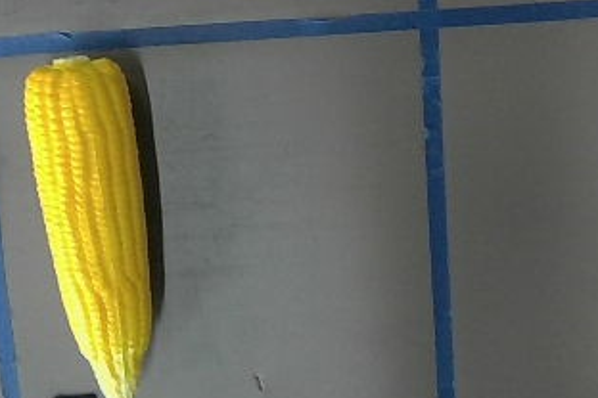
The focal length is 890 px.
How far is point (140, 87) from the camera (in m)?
0.470
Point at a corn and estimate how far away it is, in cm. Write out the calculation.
Location: (79, 108)
Endpoints: (48, 239), (144, 224)
Size in the image = √((144 − 48)² + (239 − 224)²) = 97 px
Actual size ≈ 4.8 cm
Distance from the camera = focal length × actual size ÷ size in the image = 890 × 4.8 ÷ 97 = 44.0 cm
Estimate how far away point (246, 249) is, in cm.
48.2
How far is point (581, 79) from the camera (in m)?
0.465
